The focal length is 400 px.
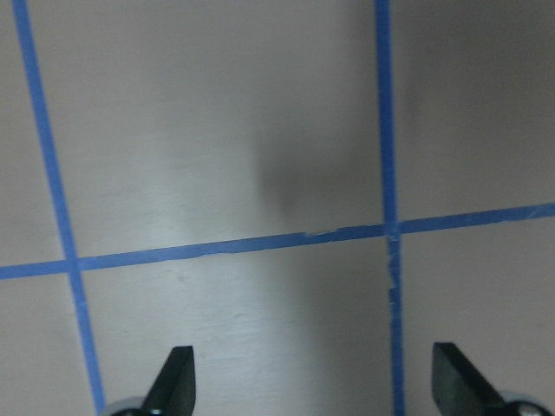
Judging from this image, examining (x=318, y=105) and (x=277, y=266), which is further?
(x=277, y=266)

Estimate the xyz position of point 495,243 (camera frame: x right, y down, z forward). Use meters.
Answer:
(0.159, 0.027, 0.298)

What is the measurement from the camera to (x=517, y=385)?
0.32 m

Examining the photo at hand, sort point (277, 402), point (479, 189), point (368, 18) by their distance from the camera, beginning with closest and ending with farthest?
point (368, 18), point (479, 189), point (277, 402)

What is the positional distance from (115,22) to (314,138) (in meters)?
0.15

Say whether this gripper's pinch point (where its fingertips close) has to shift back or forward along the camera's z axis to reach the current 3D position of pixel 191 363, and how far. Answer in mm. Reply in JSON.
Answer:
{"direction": "back", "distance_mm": 20}

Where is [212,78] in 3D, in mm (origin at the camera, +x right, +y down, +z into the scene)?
(-48, -89, 276)

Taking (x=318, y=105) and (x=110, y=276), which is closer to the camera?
(x=318, y=105)

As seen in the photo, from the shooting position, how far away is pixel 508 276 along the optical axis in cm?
30.3

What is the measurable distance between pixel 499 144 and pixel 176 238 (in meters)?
0.24

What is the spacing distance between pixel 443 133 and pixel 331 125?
0.08 meters

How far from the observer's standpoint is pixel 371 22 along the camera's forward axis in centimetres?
26.9

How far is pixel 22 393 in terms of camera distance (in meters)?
0.33

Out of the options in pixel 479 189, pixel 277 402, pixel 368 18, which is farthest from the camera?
pixel 277 402

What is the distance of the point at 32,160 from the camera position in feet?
0.94

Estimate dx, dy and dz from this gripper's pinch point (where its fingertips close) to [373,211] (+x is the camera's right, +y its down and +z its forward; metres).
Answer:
(0.056, -0.056, 0.133)

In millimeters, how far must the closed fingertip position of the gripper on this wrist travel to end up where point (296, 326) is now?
156

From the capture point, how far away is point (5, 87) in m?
0.28

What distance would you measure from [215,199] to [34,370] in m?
0.21

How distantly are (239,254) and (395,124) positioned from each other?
14.7 centimetres

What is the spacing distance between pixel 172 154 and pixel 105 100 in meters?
0.06

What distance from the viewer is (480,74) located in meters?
0.28

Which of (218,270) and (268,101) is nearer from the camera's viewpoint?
(268,101)

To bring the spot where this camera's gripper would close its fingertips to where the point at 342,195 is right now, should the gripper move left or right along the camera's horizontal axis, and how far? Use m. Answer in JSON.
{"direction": "right", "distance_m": 0.033}

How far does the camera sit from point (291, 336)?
314 mm

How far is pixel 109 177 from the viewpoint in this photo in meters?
0.29

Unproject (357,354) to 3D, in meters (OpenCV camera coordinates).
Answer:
(0.060, 0.116, 0.316)
